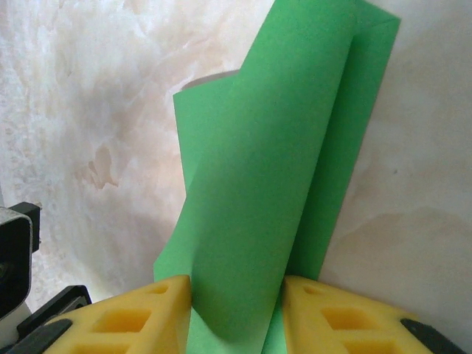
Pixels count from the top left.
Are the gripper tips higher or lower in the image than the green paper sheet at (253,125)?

The gripper tips are lower in the image.

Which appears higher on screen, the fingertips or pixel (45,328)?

In the camera image, the fingertips appear higher than pixel (45,328).

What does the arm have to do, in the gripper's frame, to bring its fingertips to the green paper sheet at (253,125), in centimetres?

Estimate: 0.4 centimetres to the right, 5.2 centimetres up and 0.5 centimetres forward.

